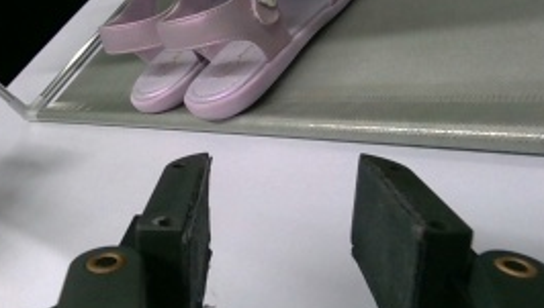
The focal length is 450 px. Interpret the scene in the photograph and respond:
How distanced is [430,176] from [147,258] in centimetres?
13.1

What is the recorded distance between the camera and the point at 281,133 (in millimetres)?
228

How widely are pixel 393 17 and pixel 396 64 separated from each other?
0.127 ft

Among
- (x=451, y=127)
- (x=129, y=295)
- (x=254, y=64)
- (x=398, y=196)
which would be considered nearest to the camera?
(x=129, y=295)

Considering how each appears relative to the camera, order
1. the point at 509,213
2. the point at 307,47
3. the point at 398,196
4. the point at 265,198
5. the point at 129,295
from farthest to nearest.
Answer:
the point at 307,47 > the point at 265,198 > the point at 509,213 > the point at 398,196 > the point at 129,295

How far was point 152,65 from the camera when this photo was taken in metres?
0.309

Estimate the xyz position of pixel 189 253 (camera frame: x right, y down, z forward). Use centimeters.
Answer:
(-1.4, 1.7, 7.4)

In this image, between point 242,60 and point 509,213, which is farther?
point 242,60

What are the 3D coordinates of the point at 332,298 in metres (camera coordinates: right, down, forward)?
(0.022, 0.053, 0.162)

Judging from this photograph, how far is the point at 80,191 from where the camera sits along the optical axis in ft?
0.976

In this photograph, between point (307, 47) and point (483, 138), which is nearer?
point (483, 138)

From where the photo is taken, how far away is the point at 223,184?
22.9 centimetres

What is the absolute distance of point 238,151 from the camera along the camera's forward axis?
0.790 ft

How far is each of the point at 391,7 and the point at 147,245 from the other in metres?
0.222

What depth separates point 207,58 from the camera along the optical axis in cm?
28.0

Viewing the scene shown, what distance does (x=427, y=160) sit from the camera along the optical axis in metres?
0.180

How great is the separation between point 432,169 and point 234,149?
107mm

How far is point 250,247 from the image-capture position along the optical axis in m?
0.195

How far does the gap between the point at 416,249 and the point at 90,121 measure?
12.89 inches

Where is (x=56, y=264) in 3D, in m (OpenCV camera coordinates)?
(-0.131, 0.067, 0.259)

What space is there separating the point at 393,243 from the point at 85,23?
57.1 cm

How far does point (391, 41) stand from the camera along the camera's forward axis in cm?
23.2

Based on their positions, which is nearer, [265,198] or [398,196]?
[398,196]
